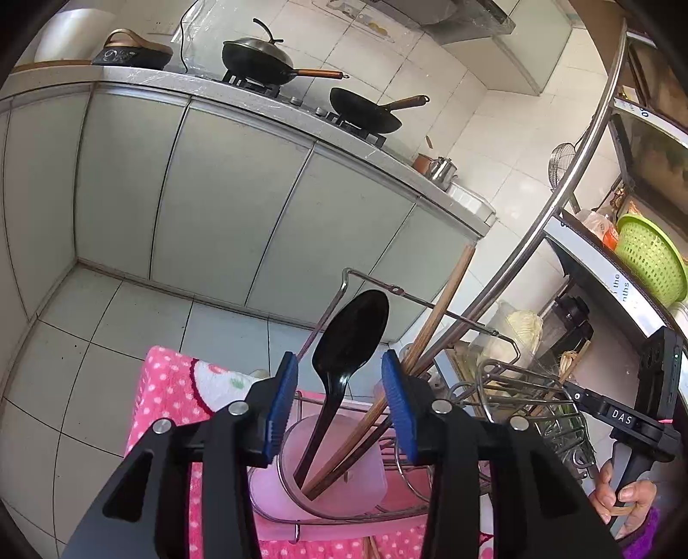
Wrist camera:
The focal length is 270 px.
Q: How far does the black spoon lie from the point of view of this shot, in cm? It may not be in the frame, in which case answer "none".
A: 11.6 cm
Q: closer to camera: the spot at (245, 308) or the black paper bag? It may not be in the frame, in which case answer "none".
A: none
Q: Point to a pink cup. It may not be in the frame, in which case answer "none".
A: (344, 486)
